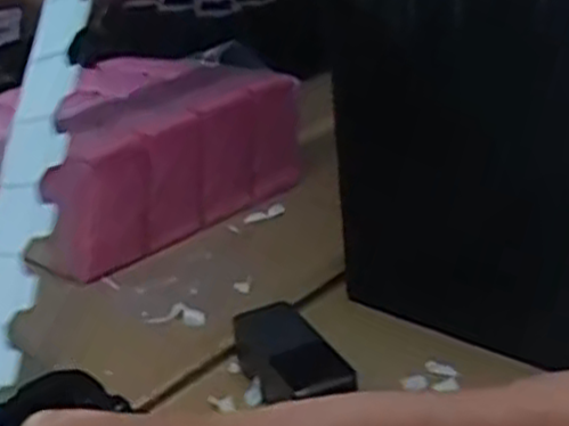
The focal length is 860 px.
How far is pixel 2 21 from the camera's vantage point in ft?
4.926

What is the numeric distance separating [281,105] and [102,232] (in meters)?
0.257

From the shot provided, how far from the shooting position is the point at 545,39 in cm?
64.1

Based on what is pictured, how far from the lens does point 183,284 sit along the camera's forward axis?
0.836 meters

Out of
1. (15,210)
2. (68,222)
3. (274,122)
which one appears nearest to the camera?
(15,210)

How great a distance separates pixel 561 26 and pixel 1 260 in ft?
1.597

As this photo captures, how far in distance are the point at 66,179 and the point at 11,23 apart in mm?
792

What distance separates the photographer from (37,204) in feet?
0.787

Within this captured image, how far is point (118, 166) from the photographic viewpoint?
0.856 meters

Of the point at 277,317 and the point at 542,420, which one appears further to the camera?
the point at 277,317

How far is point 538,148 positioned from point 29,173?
2.032 feet

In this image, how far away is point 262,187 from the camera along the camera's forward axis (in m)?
1.007

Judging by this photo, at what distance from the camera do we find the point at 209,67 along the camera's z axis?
3.803 feet

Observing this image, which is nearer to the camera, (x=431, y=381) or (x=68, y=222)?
(x=431, y=381)

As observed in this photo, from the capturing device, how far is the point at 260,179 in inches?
39.43

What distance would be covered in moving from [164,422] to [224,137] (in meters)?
0.689

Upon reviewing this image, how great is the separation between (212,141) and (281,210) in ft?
0.375

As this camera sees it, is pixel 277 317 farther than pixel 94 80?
No

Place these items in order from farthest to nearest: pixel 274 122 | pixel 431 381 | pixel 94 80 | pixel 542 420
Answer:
pixel 94 80
pixel 274 122
pixel 431 381
pixel 542 420

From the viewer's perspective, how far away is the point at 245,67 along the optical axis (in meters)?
1.153

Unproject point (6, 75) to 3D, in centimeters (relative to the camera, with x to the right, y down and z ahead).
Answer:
(-41.0, -20.2, 124.8)

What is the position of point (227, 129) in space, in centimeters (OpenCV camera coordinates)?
(-6.3, -9.2, 94.2)

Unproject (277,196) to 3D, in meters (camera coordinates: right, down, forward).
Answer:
(-0.008, -0.019, 1.007)
